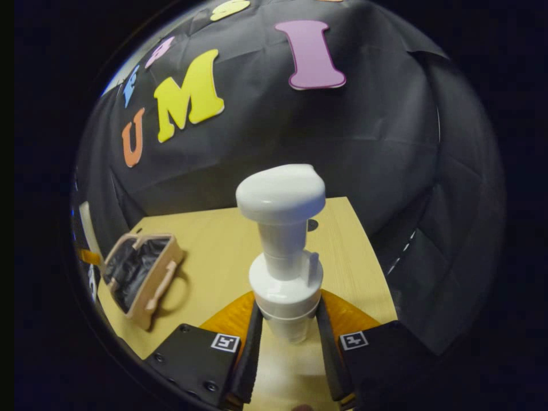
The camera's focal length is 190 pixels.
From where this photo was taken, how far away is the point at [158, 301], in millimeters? ~320 millimeters
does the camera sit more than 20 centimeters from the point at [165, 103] yes
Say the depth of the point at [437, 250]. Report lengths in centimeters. ~52.8 centimeters
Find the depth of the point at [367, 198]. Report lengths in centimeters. ~63.3 centimeters
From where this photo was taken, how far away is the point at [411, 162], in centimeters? ~52.7 centimeters
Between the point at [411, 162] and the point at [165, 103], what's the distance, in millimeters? ~944 millimeters
